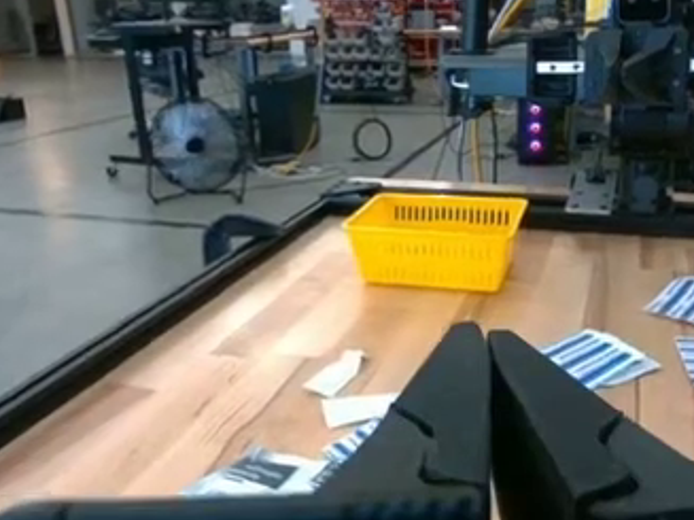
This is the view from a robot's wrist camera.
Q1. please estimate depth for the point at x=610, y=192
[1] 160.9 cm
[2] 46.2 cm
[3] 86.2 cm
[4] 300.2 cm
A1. 3

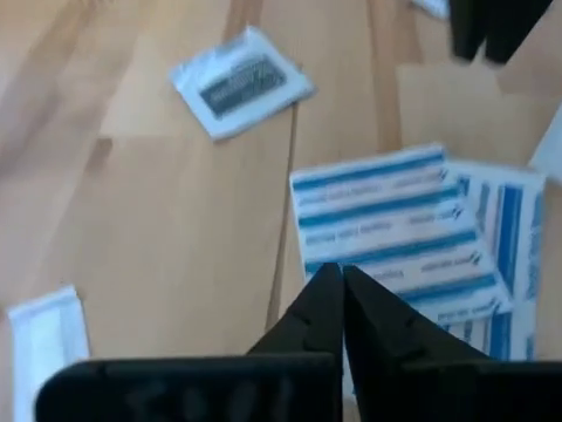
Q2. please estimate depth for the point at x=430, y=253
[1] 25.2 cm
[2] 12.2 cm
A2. 2

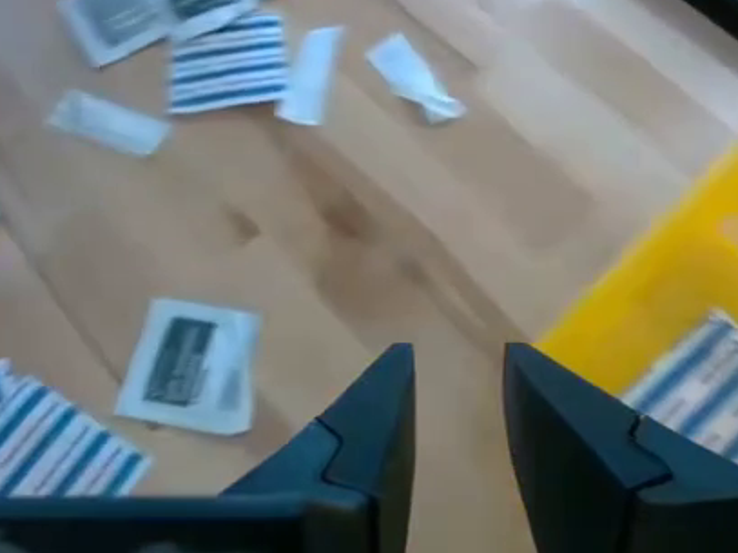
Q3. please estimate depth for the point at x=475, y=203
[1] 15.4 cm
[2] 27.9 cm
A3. 2

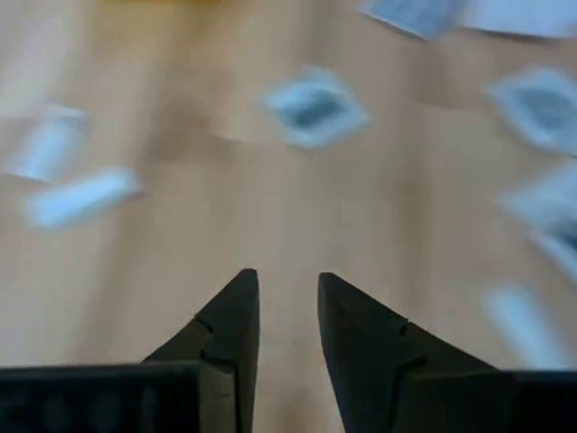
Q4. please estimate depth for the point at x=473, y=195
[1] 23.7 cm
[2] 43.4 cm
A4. 1

